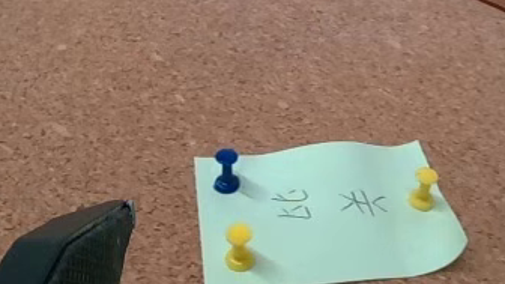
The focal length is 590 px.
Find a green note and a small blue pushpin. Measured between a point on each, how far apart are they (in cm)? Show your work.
Green note: pixel (331, 217), depth ≈ 17.2 cm
Small blue pushpin: pixel (227, 182), depth ≈ 17.7 cm
Difference in the image plane ≈ 3.2 cm
Depth difference = 17.7 - 17.2 = 0.5 cm
Total distance = sqrt(difference in the image plane^2 + depth difference^2) = sqrt(3.2^2 + 0.5^2) = 3.2 cm
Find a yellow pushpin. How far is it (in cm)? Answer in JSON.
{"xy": [241, 260], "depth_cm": 15.8}
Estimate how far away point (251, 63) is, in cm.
22.4
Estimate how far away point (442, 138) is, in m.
0.203
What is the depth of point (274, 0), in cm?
25.8
